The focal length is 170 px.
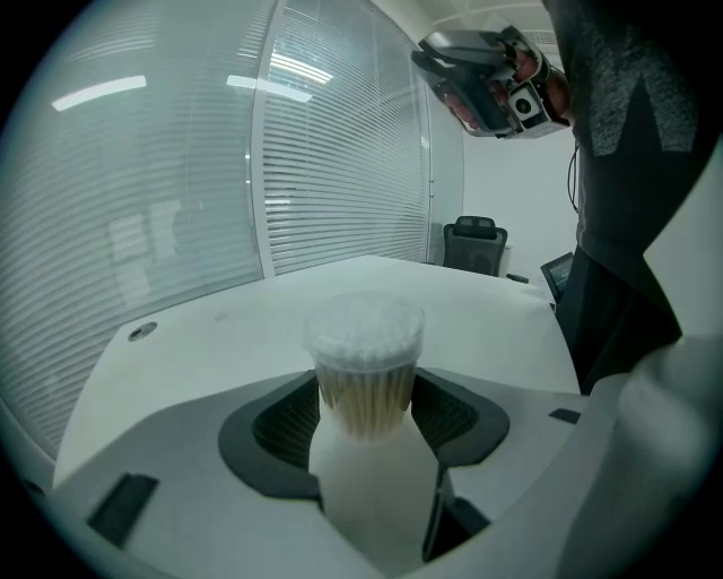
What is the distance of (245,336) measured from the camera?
0.197 metres

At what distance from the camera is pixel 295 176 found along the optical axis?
0.422 m

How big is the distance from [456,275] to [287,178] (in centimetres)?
53.0

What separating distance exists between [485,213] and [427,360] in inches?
84.23

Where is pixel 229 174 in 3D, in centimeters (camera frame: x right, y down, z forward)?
(-31.3, -27.1, 30.0)

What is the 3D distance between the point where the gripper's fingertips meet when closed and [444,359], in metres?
0.091

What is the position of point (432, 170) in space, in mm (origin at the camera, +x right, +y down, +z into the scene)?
(479, -805, 975)

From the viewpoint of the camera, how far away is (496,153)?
1282mm

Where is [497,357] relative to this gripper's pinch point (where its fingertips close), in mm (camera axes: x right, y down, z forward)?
(137, 21, 36)

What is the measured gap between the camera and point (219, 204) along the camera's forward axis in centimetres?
30.6

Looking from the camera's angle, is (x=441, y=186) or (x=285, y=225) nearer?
(x=285, y=225)

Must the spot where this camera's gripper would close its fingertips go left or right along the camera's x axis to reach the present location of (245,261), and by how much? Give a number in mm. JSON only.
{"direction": "left", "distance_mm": 307}

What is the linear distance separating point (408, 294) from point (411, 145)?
974 mm

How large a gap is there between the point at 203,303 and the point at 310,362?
31.6 centimetres

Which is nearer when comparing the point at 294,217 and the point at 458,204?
the point at 294,217

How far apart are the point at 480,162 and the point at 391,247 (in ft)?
5.864

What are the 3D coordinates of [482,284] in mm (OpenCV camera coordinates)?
(275, -9, 340)

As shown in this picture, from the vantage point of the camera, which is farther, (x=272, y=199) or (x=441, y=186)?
(x=441, y=186)

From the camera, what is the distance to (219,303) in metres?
0.286

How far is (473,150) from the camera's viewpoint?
4.645 feet

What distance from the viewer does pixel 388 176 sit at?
0.707 meters

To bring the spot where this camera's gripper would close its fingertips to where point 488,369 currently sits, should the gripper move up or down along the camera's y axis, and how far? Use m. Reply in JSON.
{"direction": "down", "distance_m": 0.026}

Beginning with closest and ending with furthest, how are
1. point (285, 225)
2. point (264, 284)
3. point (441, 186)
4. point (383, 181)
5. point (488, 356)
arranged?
point (488, 356) → point (264, 284) → point (285, 225) → point (383, 181) → point (441, 186)

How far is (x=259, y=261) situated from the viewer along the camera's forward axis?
0.411 meters

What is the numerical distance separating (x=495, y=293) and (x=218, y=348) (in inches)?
18.48

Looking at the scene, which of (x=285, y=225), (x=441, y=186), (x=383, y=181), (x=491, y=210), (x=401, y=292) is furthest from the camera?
(x=491, y=210)

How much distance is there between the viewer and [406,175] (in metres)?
0.805
